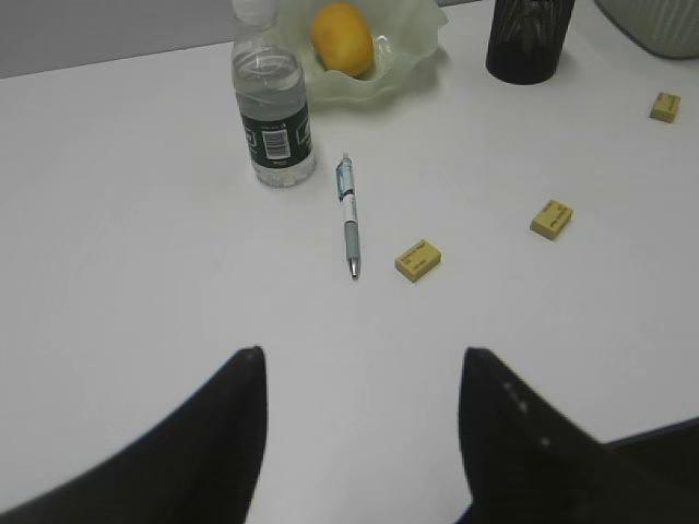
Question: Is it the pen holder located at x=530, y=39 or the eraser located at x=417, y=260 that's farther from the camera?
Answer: the pen holder

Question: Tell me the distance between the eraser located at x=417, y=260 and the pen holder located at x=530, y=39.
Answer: 29.7 centimetres

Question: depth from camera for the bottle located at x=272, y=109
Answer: 44.0 centimetres

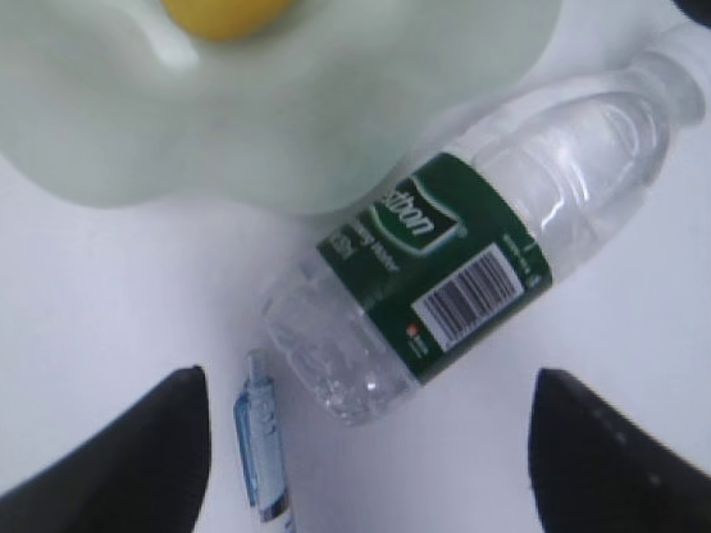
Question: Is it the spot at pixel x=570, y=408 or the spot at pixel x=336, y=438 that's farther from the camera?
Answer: the spot at pixel x=336, y=438

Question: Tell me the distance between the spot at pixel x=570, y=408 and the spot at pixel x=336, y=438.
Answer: 15.9 centimetres

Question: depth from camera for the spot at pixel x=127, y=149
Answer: 22.4 centimetres

